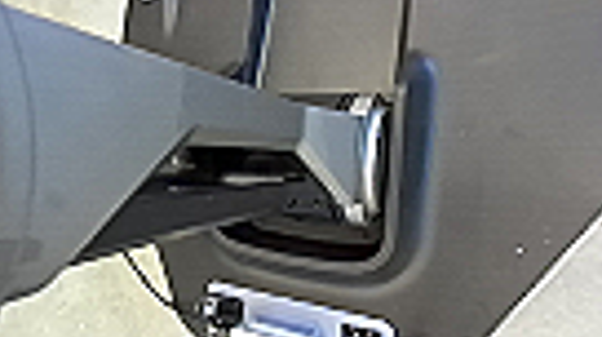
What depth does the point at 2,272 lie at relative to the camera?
0.096 metres

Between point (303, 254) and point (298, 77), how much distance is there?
0.217 meters

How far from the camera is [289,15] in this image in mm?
517

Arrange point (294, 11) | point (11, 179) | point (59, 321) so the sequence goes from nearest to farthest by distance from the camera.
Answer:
point (11, 179) < point (294, 11) < point (59, 321)

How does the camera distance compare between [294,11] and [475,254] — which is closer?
[475,254]

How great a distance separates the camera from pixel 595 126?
1.132 feet

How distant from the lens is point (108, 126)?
0.398ft

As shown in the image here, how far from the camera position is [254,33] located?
0.507 meters

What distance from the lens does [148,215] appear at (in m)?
0.160

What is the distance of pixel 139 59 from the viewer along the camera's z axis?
13.4 centimetres

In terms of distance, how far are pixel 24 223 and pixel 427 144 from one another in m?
0.349

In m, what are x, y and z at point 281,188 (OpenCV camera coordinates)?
(-0.013, 0.013, 0.268)

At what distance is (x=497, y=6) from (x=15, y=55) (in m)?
0.401

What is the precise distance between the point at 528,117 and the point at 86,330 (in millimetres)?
1170

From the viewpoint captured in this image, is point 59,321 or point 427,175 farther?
point 59,321

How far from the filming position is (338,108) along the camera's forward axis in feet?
1.205

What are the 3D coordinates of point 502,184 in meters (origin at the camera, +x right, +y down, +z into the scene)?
(0.178, 0.014, 0.364)

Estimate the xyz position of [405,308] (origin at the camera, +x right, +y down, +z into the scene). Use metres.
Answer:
(0.098, 0.133, 0.385)

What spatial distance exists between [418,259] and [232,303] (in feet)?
0.734

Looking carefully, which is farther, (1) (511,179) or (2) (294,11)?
(2) (294,11)

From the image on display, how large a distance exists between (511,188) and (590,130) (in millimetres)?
77

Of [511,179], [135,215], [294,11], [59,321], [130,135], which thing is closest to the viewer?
[130,135]

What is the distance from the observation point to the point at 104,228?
0.459ft
